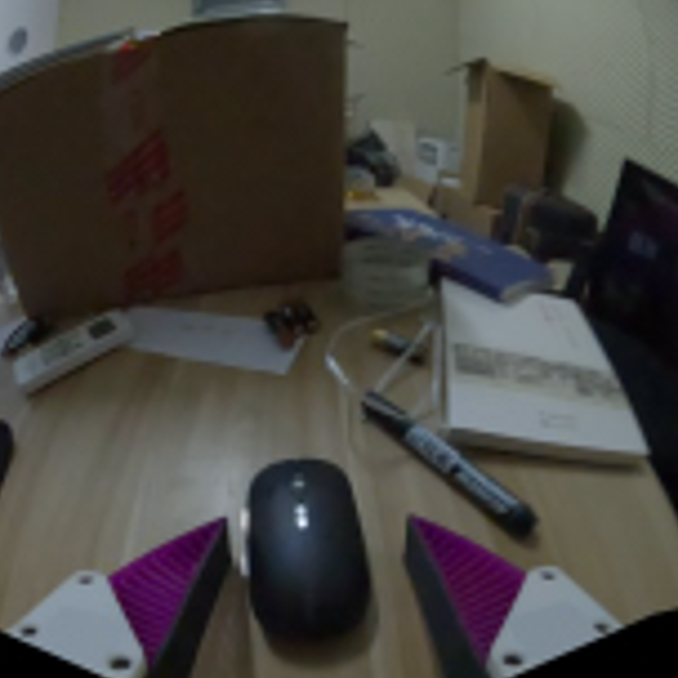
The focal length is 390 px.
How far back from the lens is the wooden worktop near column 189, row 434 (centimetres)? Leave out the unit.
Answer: 25.0
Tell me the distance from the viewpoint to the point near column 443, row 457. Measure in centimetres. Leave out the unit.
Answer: 22.4
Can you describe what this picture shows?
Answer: A gripper with purple-lined fingers is reaching around a black computer mouse on a cluttered wooden desk, with a black marker, books, a white remote-like device and a big cardboard box nearby.
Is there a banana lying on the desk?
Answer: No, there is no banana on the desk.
